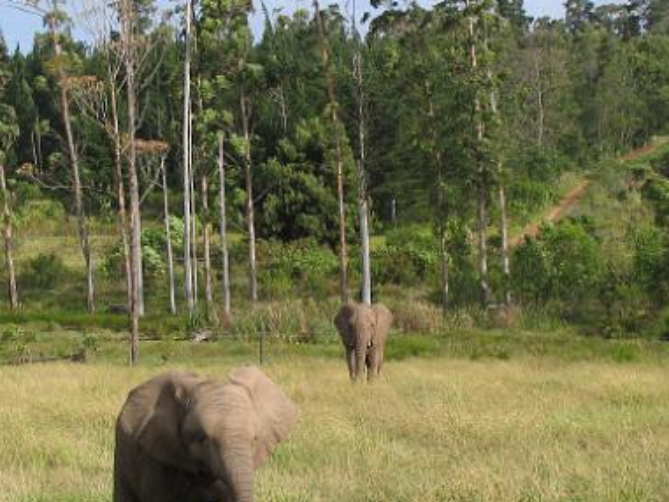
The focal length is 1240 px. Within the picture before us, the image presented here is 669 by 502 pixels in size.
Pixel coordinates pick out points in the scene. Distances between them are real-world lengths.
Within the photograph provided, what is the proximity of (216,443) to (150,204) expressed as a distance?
50864 mm

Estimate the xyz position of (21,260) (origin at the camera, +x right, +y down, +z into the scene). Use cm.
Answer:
(-1204, 37, 4731)

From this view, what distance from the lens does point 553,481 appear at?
10.2 meters

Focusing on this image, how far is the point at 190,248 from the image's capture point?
116ft

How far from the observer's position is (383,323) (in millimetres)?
21763

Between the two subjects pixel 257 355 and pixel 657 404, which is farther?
pixel 257 355

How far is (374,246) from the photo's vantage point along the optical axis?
45.6 metres

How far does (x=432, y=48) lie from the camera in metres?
36.7

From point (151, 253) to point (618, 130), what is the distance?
27.7m

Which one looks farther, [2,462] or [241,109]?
[241,109]

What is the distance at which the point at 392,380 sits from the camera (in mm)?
20220

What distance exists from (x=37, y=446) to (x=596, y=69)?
6360 centimetres

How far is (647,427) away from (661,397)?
3207 mm

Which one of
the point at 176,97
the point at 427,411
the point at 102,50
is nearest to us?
the point at 427,411

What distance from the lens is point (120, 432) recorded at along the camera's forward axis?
290 inches

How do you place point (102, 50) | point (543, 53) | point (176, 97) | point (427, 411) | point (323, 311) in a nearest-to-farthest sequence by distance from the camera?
point (427, 411) < point (102, 50) < point (323, 311) < point (176, 97) < point (543, 53)

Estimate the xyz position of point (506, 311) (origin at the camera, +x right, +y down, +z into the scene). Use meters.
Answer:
(4.57, 1.62, 33.20)

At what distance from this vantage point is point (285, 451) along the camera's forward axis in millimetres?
12521

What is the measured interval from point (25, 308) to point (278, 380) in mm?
21761

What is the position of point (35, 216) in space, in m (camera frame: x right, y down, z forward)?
(-14.32, -1.65, 59.01)

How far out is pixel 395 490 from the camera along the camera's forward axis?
9.97 metres

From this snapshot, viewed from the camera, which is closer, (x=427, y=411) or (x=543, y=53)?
(x=427, y=411)

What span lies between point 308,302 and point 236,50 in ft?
30.4
